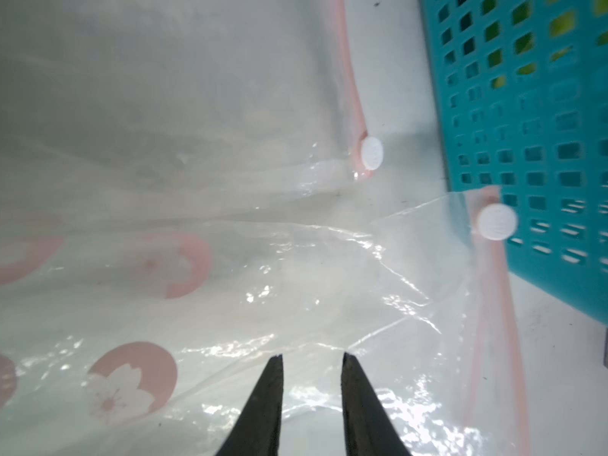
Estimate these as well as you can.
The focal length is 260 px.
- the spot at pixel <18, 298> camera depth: 10.3 centimetres
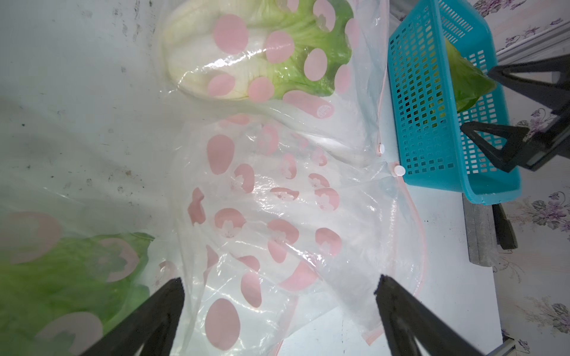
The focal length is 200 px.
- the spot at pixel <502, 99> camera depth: 40.7 centimetres
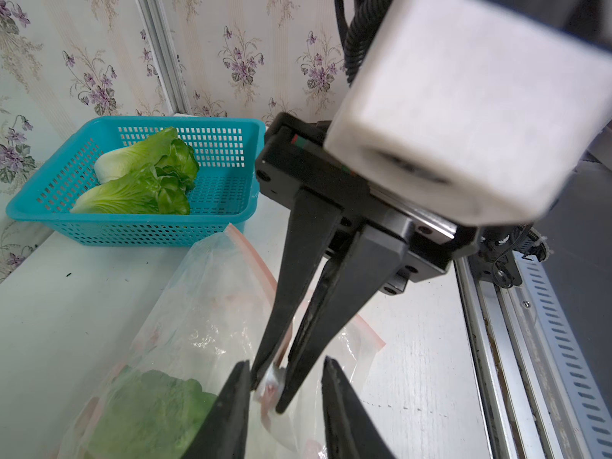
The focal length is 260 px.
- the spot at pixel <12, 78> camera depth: 37.6 centimetres
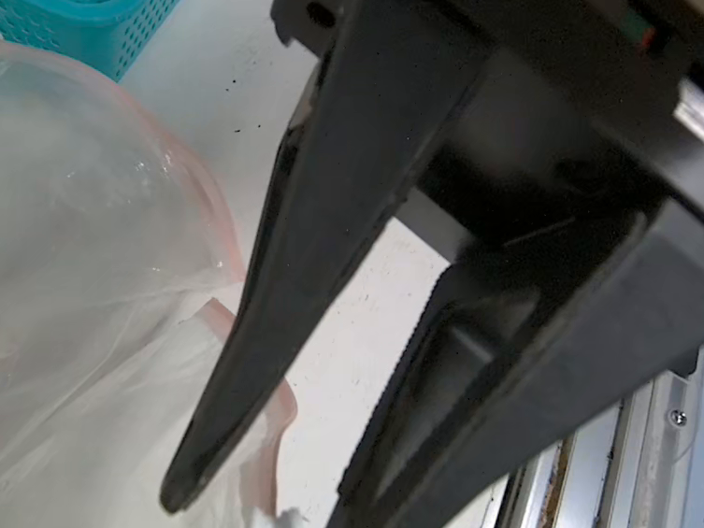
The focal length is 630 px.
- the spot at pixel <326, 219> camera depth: 9.2 centimetres
